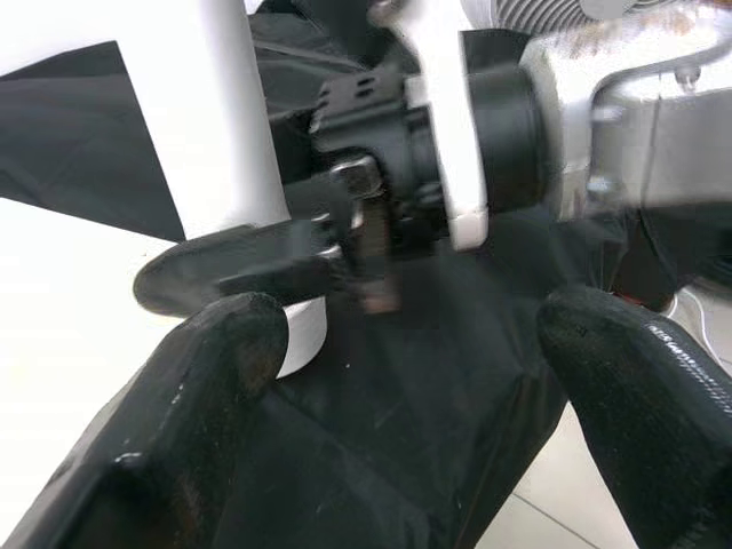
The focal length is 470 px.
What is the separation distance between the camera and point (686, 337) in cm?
6.8

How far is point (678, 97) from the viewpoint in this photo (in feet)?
0.38

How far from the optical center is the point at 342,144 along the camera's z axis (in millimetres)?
129

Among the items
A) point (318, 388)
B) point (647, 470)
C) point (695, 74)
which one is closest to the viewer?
point (647, 470)

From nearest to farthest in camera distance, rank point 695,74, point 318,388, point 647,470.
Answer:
point 647,470 → point 695,74 → point 318,388

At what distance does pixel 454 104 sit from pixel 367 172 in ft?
0.10

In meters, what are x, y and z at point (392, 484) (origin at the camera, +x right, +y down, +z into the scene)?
(0.009, 0.078, 0.170)

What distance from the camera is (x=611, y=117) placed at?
0.394 feet

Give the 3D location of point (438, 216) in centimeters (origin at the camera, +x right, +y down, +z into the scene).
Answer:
(2.0, -1.6, 13.5)

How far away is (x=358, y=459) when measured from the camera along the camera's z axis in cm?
17.7

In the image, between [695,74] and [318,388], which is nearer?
[695,74]

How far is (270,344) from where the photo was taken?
0.09 m

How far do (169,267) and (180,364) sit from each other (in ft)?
0.21

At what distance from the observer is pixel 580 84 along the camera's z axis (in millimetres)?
118

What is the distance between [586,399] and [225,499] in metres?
0.07

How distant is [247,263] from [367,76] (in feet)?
0.23

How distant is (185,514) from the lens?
0.06 meters

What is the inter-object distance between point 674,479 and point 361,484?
0.13 meters

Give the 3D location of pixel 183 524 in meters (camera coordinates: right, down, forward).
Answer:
(-0.025, 0.034, 0.061)

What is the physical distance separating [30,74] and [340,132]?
1.250ft

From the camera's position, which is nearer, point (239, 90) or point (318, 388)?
point (239, 90)

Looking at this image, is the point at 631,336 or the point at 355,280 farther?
the point at 355,280

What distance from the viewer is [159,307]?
0.13 metres
